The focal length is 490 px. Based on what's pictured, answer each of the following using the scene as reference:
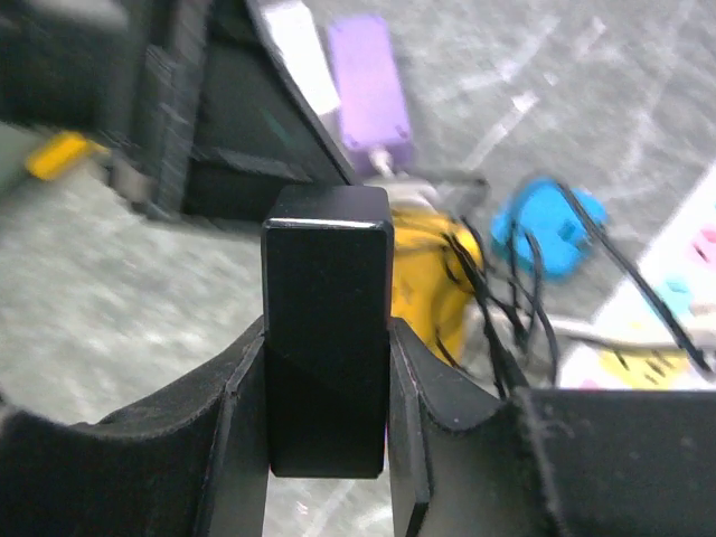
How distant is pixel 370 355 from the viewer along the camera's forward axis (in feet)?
0.37

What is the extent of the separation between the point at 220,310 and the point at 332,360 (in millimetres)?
234

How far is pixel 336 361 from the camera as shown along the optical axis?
4.52 inches

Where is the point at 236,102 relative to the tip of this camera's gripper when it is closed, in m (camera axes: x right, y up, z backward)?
(-0.032, 0.071, -0.006)

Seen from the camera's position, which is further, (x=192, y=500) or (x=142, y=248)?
(x=142, y=248)

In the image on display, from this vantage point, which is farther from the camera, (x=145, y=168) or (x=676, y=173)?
(x=676, y=173)

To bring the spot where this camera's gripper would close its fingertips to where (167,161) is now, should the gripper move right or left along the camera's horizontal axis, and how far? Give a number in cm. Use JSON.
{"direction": "left", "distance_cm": 4.9}

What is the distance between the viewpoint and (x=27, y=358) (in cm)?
33.4

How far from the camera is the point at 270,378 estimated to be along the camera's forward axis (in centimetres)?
11.7

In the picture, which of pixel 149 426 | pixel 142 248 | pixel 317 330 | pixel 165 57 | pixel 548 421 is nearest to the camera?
pixel 548 421

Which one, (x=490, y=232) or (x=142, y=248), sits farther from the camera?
(x=142, y=248)

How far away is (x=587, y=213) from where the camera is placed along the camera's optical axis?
1.017 feet

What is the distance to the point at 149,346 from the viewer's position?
0.33 meters

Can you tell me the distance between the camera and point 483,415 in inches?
2.89

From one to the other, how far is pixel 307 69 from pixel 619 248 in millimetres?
279

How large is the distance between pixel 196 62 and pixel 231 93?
1.8 cm

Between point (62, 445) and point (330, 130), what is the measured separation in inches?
14.39

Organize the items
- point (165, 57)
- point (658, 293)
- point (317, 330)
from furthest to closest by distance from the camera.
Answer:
point (658, 293) > point (165, 57) > point (317, 330)

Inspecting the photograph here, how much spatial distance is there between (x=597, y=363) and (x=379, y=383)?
176 mm

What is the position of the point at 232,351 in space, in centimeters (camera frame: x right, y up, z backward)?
(-2.9, -1.9, -11.0)

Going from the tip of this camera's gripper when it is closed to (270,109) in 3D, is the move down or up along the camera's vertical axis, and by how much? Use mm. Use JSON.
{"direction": "up", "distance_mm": 70}

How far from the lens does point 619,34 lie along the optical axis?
16.43 inches

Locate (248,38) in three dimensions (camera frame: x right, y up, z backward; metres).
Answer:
(-0.034, 0.071, -0.148)

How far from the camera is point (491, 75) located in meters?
0.41

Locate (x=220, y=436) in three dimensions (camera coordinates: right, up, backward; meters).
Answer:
(-0.023, -0.028, -0.080)

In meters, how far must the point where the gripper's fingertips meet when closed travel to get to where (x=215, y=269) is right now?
0.22

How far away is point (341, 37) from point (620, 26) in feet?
0.80
